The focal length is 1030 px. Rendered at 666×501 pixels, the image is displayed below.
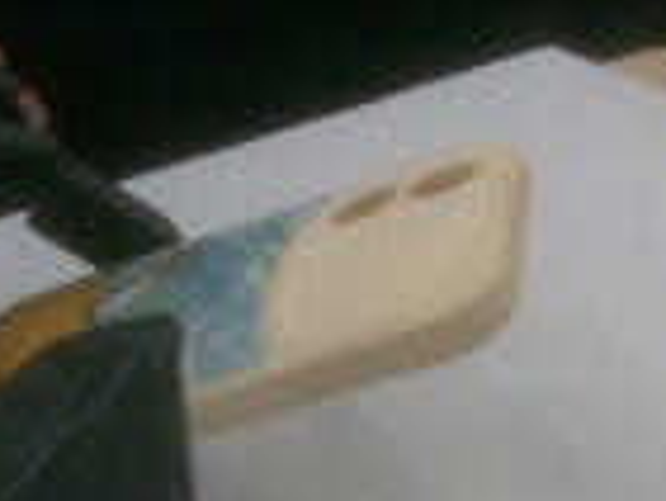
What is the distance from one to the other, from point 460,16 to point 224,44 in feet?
1.104

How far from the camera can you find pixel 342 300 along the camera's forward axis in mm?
223

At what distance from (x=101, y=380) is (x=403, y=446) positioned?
259 millimetres

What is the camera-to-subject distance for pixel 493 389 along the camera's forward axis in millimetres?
351

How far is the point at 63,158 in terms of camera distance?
0.308 m

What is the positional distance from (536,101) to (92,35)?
0.526 m

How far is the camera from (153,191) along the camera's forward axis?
1.741ft

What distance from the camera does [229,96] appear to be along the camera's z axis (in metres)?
1.078

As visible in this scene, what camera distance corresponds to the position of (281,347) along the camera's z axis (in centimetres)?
22.0

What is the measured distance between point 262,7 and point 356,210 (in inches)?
33.34

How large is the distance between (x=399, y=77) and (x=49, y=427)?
3.825ft

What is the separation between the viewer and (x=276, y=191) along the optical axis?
51.1 cm

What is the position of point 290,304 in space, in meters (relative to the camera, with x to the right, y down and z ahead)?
(-0.008, 0.012, 0.233)

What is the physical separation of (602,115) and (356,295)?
1.171ft

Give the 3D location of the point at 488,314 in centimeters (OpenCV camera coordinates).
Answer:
(3.1, 1.3, 20.0)

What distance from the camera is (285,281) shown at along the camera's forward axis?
0.796ft

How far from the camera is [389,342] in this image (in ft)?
0.669

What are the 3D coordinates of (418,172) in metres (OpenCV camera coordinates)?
(0.022, -0.020, 0.262)
